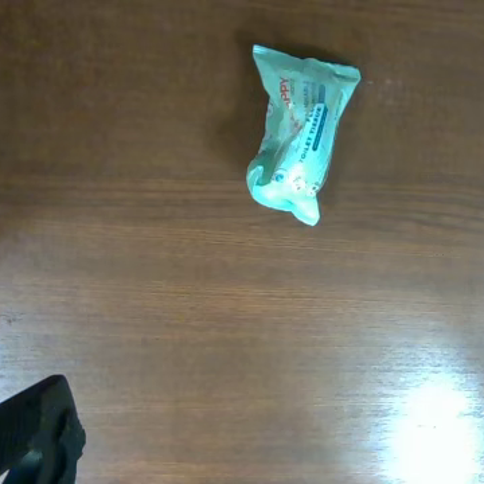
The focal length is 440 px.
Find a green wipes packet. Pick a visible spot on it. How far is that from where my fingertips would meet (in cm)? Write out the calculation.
Where the fingertips would meet: pixel (288, 397), depth ~ 9.5 cm
Green wipes packet: pixel (308, 85), depth ~ 31.2 cm
Ahead = object depth - fingertip depth = 31.2 - 9.5 = 21.7 cm
Right of the fingertips ~ 1.2 cm
Down from the fingertips ~ -14.7 cm
Straight-line distance = sqrt(ahead**2 + right**2 + down**2) = sqrt(21.7**2 + 1.2**2 + (-14.7)**2) = 26.2 cm
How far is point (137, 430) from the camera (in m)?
0.383
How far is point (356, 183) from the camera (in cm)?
37.0
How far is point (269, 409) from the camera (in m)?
0.396
